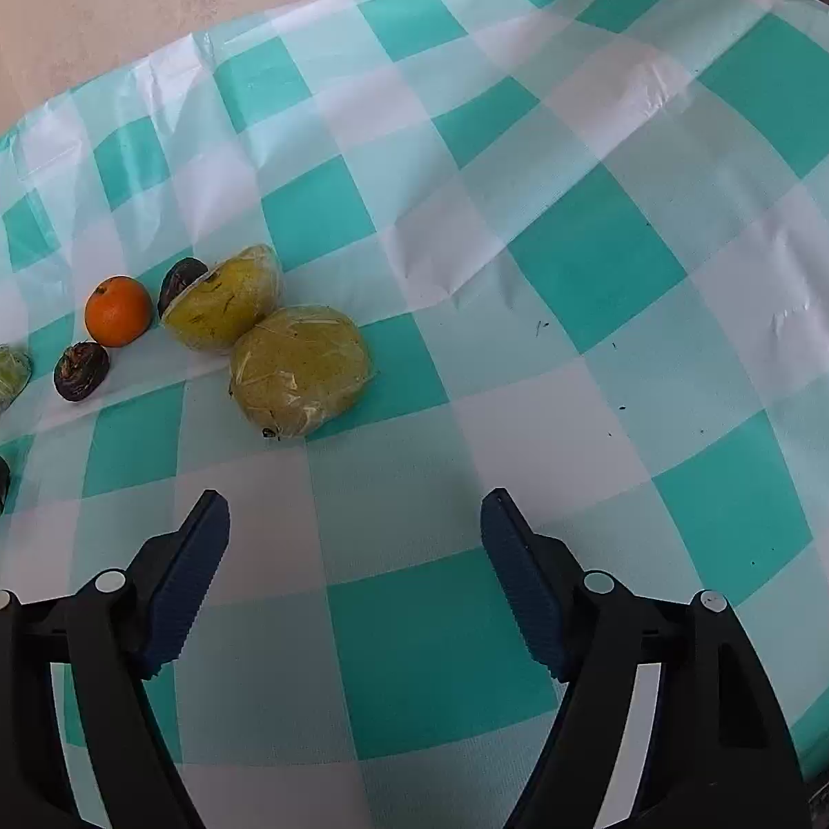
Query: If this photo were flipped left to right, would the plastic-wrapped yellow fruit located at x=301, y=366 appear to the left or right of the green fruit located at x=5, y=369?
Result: Left
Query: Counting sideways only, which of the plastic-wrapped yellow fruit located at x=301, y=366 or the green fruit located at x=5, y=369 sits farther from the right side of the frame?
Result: The green fruit
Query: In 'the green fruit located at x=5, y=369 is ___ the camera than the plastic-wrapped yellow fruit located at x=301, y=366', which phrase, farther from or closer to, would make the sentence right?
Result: Farther from
